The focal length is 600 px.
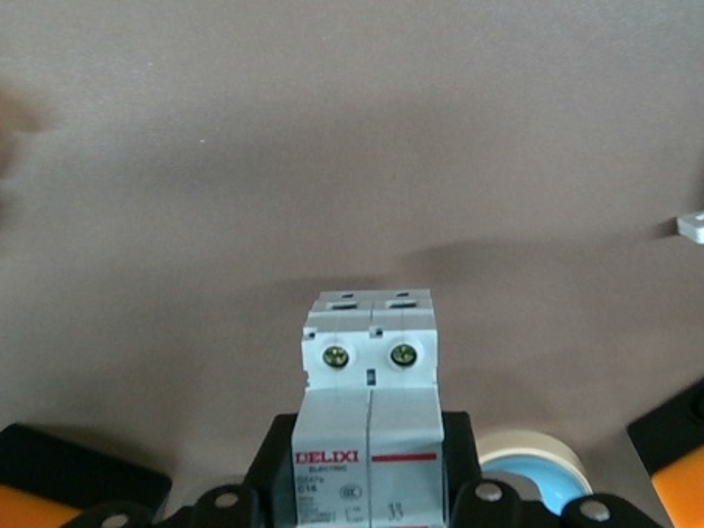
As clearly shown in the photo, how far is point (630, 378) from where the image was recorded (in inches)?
9.02

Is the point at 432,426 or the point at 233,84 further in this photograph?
the point at 233,84

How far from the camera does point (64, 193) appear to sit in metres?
0.234

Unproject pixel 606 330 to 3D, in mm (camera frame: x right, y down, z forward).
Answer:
(98, 25, 224)

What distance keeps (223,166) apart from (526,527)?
0.160 m

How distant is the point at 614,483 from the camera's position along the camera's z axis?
245mm

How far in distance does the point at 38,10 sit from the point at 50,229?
0.079 m

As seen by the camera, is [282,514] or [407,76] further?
[407,76]

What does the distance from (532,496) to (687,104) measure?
15.7 centimetres

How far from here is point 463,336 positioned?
23.2cm

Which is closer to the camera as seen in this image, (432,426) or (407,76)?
(432,426)

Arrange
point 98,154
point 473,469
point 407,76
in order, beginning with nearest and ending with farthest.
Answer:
point 473,469, point 407,76, point 98,154

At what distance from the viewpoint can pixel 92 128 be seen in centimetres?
22.4

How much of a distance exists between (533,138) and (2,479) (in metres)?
0.244

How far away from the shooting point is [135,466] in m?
0.270

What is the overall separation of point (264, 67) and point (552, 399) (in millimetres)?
167

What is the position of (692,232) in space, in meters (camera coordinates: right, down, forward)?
(0.120, -0.011, 0.200)

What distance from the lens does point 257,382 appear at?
9.85 inches

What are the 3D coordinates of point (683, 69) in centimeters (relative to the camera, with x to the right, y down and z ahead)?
(11.2, -6.6, 19.0)

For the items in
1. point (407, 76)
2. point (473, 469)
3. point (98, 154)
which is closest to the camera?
point (473, 469)

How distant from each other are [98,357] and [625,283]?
210mm

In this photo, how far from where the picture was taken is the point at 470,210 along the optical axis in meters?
0.216

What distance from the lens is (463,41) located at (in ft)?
0.646
